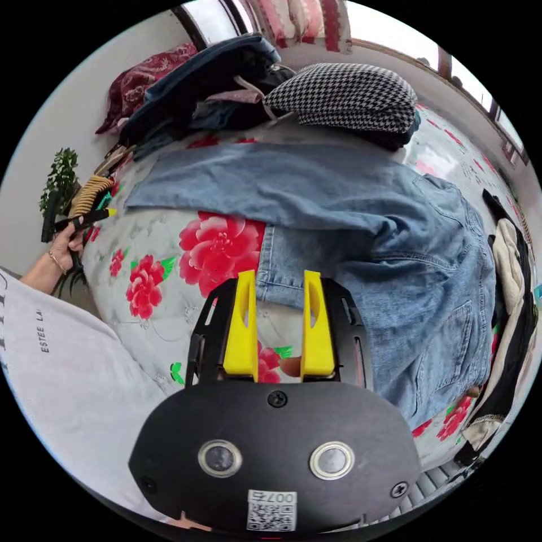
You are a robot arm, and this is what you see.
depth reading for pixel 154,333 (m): 0.229
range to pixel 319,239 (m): 0.224
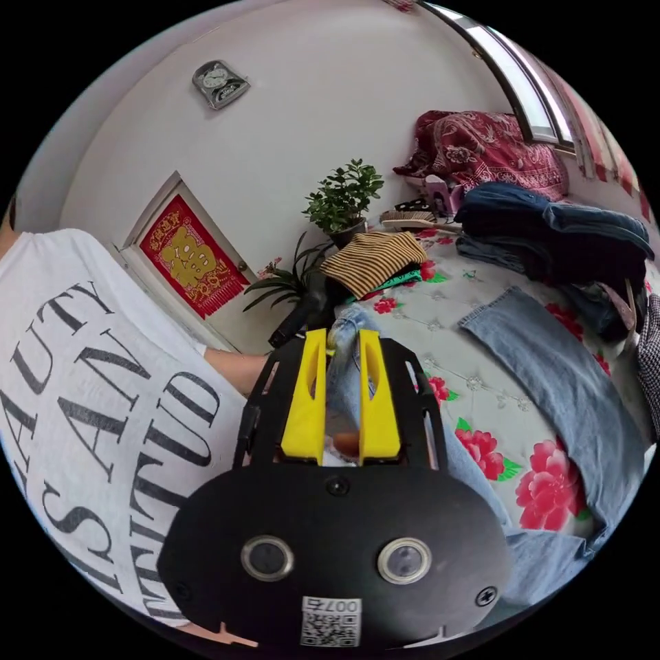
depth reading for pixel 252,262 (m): 1.270
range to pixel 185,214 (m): 1.061
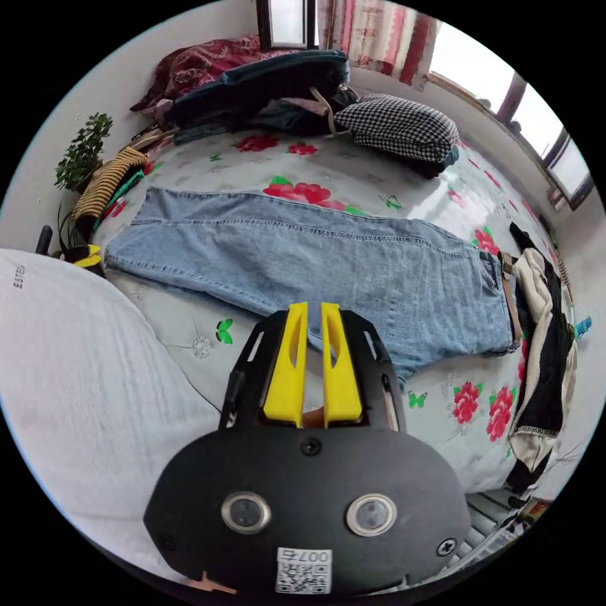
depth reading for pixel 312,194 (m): 0.327
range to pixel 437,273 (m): 0.265
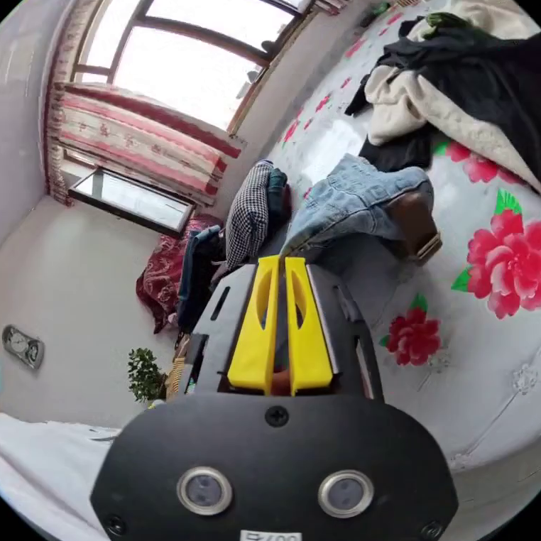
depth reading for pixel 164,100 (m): 1.277
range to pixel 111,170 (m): 1.737
